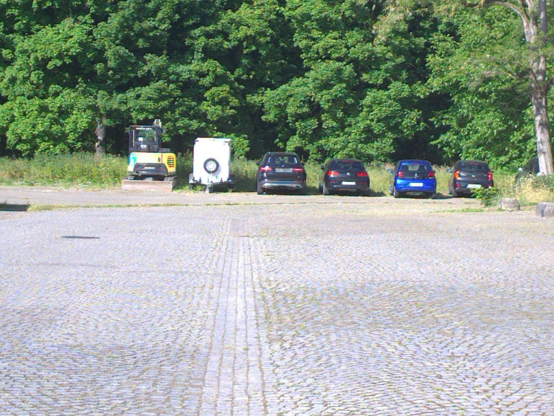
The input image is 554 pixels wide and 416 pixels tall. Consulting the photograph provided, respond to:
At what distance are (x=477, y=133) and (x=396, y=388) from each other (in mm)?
62560

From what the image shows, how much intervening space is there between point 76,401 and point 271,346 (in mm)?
3238

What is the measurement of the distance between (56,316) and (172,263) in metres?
7.82

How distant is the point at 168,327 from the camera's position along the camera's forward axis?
45.9ft

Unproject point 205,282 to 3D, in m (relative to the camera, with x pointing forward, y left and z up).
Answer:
(18.92, 0.87, -0.89)

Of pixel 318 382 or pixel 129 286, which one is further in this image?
pixel 129 286

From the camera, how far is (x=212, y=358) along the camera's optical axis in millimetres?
12014

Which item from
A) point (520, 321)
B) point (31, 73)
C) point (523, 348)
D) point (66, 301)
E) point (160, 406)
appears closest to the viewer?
point (160, 406)

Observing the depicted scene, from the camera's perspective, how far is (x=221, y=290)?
1801 cm

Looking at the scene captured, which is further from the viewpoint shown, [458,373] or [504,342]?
[504,342]

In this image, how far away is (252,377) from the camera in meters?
11.2

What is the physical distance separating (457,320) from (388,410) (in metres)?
4.93

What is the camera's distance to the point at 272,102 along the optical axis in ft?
241

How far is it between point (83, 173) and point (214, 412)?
55445 millimetres

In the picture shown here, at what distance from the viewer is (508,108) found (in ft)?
228

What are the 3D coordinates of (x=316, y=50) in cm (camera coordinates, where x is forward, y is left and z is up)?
(7714, -195, 772)

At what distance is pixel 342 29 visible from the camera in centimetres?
7277

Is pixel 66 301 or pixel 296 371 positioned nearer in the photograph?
pixel 296 371

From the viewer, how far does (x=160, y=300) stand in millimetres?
16462

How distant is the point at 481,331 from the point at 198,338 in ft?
7.98

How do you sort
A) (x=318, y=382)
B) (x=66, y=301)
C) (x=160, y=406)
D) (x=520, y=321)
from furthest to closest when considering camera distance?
(x=66, y=301) > (x=520, y=321) > (x=318, y=382) > (x=160, y=406)

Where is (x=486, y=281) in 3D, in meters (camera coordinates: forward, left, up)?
(18.71, -2.50, -0.87)

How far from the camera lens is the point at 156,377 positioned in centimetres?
1092
